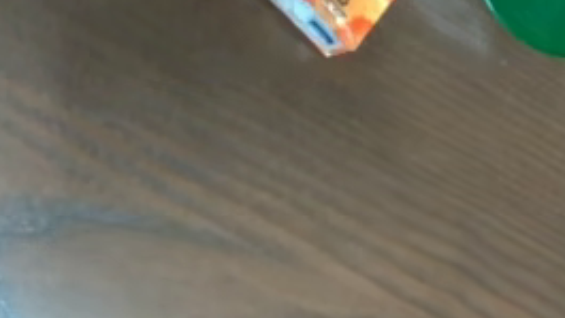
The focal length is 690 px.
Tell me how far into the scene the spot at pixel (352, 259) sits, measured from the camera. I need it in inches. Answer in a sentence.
The distance between the lens and the spot at pixel (352, 259) is 11.1 inches.
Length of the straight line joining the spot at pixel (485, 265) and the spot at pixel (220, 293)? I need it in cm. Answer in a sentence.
A string stretched from the spot at pixel (485, 265) to the spot at pixel (220, 293) would measure 11.8 centimeters.
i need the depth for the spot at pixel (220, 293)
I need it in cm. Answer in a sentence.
The range from the camera to the spot at pixel (220, 293) is 26.1 centimeters.
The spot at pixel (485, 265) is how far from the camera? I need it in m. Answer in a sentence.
Seen from the camera, the spot at pixel (485, 265) lies at a depth of 0.303 meters.
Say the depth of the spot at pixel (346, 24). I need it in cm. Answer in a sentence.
The z-distance from the camera to the spot at pixel (346, 24) is 25.0 centimeters.
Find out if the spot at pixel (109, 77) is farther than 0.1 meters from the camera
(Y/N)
Y
